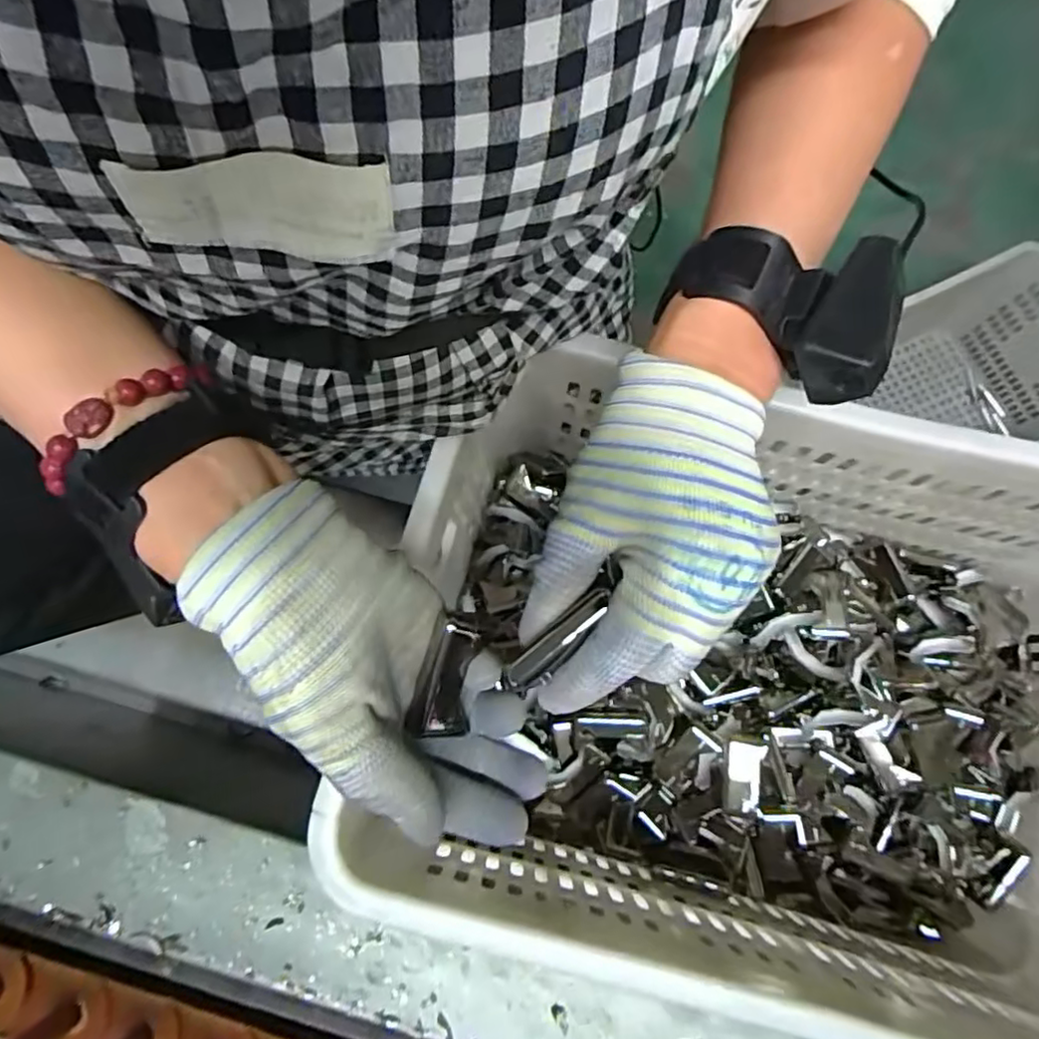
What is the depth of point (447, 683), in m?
0.279
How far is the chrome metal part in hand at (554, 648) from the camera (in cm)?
26.7
